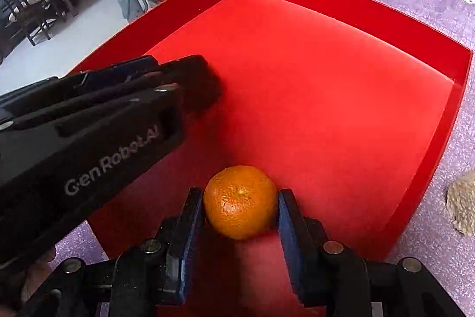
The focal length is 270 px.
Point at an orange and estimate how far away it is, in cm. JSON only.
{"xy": [240, 199], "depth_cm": 10.6}
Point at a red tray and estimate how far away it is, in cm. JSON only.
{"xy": [341, 93], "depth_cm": 16.4}
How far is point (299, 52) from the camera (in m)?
0.192
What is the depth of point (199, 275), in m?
0.117
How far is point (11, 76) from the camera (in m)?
2.258
